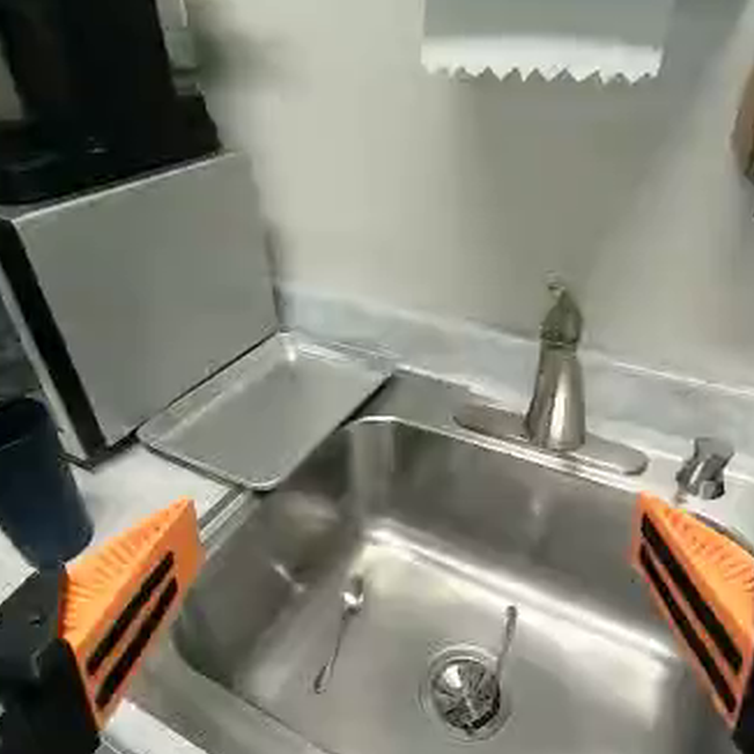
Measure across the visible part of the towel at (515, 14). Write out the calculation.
Real size ≈ 19.4 cm
Edges: (425, 11), (668, 20)
Size in pixels = √((668 − 425)² + (20 − 11)²) = 243 px
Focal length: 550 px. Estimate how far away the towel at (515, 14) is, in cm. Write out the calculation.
Depth = focal length × real size ÷ size in pixels = 550 × 19.4 ÷ 243 = 43.9 cm
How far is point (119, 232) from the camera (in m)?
0.62
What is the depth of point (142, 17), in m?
0.61
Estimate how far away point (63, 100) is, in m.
0.58
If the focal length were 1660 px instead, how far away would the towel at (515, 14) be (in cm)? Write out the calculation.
Depth = focal length × real size ÷ size in pixels = 1660 × 19.4 ÷ 243 = 132.5 cm
